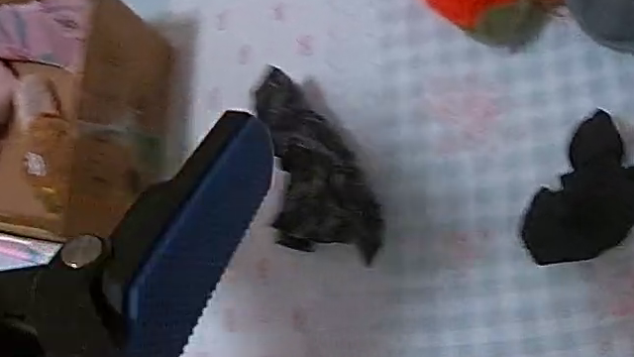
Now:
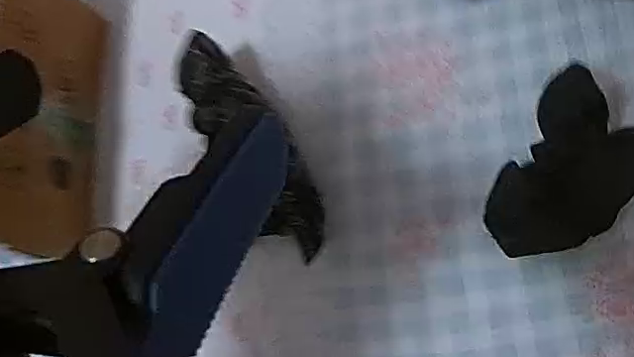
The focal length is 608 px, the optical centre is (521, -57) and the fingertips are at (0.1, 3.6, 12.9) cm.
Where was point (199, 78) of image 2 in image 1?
[275, 108]
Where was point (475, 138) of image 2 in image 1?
[513, 168]
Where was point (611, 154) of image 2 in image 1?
[628, 182]
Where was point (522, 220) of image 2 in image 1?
[551, 235]
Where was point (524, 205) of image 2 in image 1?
[553, 223]
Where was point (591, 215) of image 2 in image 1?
[608, 232]
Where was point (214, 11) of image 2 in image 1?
[281, 47]
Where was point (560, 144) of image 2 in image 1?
[585, 174]
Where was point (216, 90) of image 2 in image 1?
[291, 118]
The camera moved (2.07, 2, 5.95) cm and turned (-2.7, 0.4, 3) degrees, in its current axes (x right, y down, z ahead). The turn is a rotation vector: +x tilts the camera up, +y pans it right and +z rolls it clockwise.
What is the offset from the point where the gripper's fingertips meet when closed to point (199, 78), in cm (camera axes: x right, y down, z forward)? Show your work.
Match in image 1: (275, 108)
Lens distortion: too large to triangulate
Estimated depth ≈ 27.3 cm
Right of the camera ≈ -16.4 cm
Down from the camera ≈ 6.9 cm
Offset = (right, down, depth) - fingertips = (-16.4, 6.9, 27.3) - (0.1, 3.6, 12.9) = (-16.5, 3.3, 14.4) cm
Between the fingers? no
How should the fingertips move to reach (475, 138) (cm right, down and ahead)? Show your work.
Match in image 1: (513, 168)
Lens distortion: small
Corrected for the turn = (513, 168) rotated by (2.7, -0.4, -3) degrees = (520, 136)
Parallax in x = 520 - 475 = 45 px
Pixels from centre = 520 - 521 = -1 px
Depth = (focal length · move right - pixels from centre · move ahead) / parallax = (608 · 2.07 - (-1) · 5.95) / 45 = (1258.56 - (-5.95)) / 45 = 1264.51 / 45 = 28.1 cm
Right of the camera ≈ -2.2 cm
Down from the camera ≈ 9.4 cm
Offset = (right, down, depth) - fingertips = (-2.2, 9.4, 28.1) - (0.1, 3.6, 12.9) = (-2.3, 5.8, 15.2) cm
Between the fingers? no
